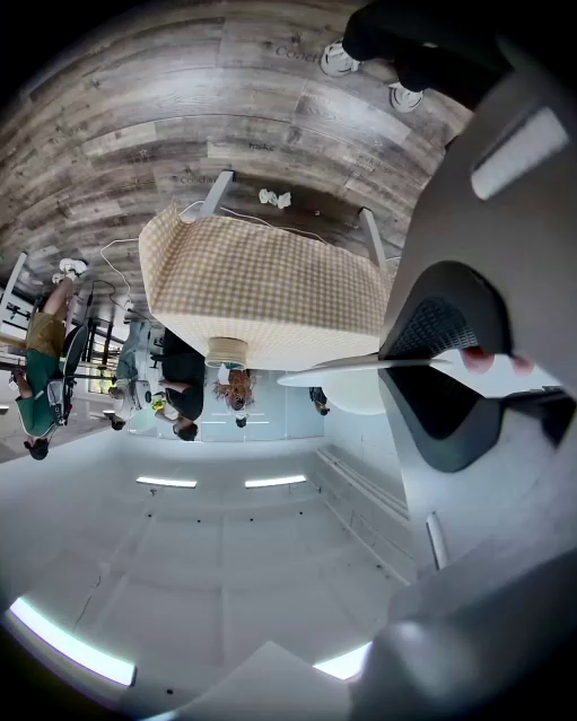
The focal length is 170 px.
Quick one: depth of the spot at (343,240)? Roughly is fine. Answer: 91 centimetres
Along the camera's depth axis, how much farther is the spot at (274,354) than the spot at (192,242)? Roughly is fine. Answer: 45 centimetres
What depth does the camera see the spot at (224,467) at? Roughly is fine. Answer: 373 centimetres
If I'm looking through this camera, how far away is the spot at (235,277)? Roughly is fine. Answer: 41 centimetres
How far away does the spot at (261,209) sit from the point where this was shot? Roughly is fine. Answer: 73 centimetres
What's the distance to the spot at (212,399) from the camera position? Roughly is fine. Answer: 387 centimetres
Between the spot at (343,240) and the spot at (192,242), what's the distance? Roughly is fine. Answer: 91 centimetres
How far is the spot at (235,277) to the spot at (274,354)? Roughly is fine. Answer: 47 centimetres
